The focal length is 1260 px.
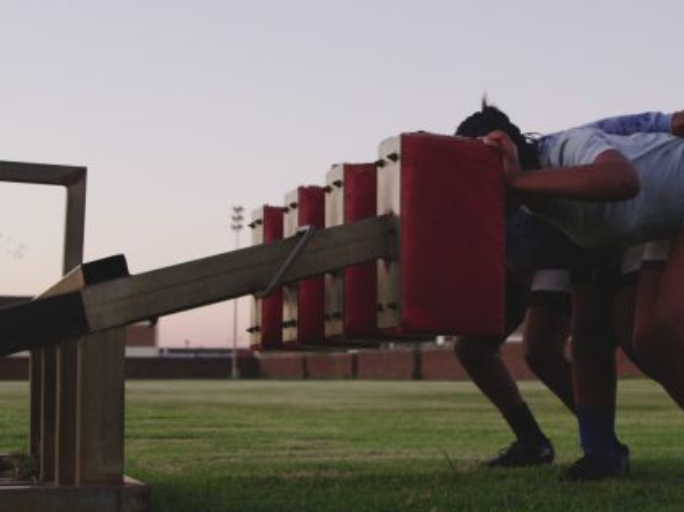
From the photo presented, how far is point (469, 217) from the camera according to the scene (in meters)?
3.99

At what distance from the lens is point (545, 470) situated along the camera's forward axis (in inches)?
223

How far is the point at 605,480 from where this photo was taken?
202 inches

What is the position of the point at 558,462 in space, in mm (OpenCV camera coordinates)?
(1101, 1052, 6379)

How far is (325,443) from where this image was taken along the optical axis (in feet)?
28.1

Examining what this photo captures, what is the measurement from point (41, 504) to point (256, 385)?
39.0 m

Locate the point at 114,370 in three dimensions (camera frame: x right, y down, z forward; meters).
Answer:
(-0.68, 0.34, 3.80)

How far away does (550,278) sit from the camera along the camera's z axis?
18.8ft

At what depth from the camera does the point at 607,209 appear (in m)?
4.44

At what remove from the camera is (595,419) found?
17.7ft

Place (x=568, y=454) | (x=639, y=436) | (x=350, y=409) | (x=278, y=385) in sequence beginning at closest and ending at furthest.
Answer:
1. (x=568, y=454)
2. (x=639, y=436)
3. (x=350, y=409)
4. (x=278, y=385)

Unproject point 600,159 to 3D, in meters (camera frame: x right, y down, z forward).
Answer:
(0.86, -0.32, 4.18)

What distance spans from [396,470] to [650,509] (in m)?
1.86

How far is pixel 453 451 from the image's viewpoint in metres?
7.45

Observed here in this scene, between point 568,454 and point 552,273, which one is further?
point 568,454

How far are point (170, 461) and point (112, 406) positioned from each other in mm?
2984

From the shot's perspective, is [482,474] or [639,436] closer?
[482,474]

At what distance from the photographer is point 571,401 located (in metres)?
6.26

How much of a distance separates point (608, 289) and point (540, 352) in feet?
2.44

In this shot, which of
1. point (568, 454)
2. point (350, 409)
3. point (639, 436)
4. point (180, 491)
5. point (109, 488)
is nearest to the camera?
point (109, 488)

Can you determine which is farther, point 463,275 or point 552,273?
point 552,273

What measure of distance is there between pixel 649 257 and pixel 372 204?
1138mm

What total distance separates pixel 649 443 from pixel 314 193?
4.19 meters
